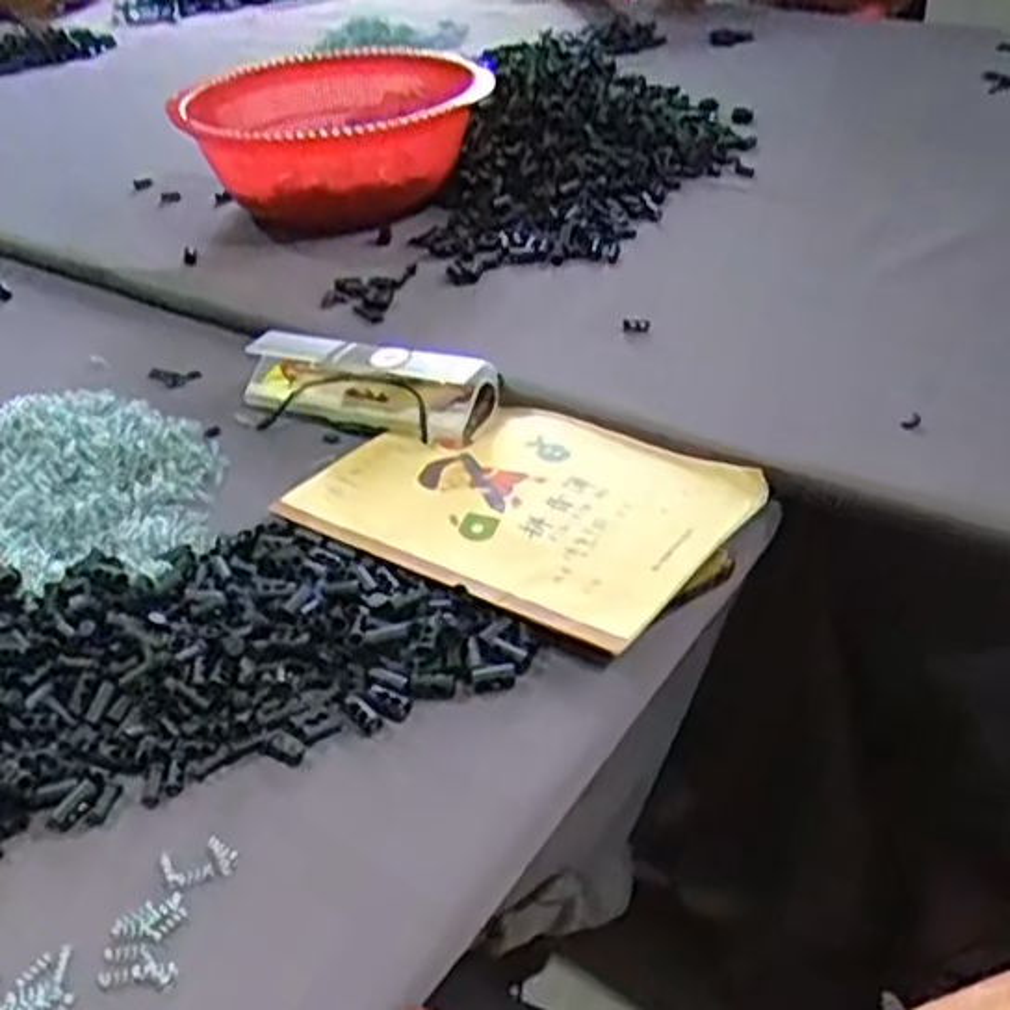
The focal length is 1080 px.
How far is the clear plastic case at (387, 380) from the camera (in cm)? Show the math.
Opposite edges: (251, 371), (496, 405)
Real size ≈ 14.0 cm
Size in the image = sqrt((496 - 251)^2 + (405 - 371)^2) = 247 px
Distance = focal length * real size / size in the image = 1080 * 14.0 / 247 = 61.2 cm
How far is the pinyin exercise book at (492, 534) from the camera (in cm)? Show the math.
Opposite edges: (273, 509), (768, 487)
Real size ≈ 24.7 cm
Size in the image = sqrt((768 - 273)^2 + (509 - 487)^2) = 495 px
Distance = focal length * real size / size in the image = 1080 * 24.7 / 495 = 53.9 cm
